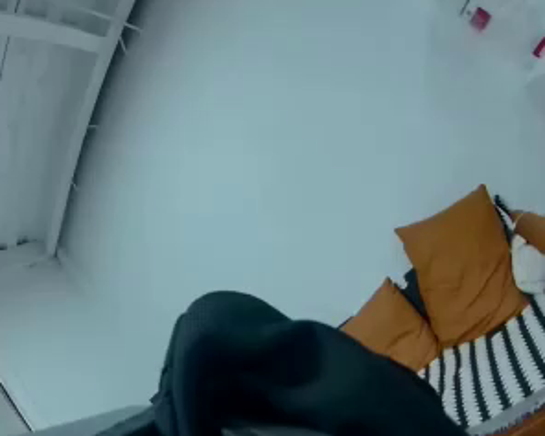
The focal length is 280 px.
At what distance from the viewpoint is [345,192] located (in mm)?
1333

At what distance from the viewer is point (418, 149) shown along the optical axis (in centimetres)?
120.2

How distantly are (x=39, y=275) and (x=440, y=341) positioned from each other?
290.4 centimetres

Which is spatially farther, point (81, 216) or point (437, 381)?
point (81, 216)

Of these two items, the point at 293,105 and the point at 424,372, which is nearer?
the point at 424,372

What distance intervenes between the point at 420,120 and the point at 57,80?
6.729ft

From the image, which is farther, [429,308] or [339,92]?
[339,92]

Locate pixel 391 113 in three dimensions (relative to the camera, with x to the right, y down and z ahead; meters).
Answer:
(0.519, -0.452, 1.219)

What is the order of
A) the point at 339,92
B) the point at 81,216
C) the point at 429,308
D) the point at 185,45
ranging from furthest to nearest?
the point at 81,216 > the point at 185,45 > the point at 339,92 > the point at 429,308

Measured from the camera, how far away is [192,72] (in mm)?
1494

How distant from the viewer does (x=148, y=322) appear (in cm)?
189.8

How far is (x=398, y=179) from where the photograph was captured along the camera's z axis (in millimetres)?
1248

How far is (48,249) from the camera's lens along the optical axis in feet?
6.579

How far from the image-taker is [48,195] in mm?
1858

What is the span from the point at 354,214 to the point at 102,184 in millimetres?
1745

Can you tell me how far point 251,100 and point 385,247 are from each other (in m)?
0.952

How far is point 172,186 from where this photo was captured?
1.650m

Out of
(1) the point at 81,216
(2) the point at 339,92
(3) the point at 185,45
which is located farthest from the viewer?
(1) the point at 81,216

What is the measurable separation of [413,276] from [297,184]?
0.672m

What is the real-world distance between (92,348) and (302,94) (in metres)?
2.294

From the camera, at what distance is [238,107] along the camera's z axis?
1.441m

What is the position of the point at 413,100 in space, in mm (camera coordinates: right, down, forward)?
(608, -501, 1179)

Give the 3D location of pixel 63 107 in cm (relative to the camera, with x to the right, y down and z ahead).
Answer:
(-140.5, -86.3, 158.3)
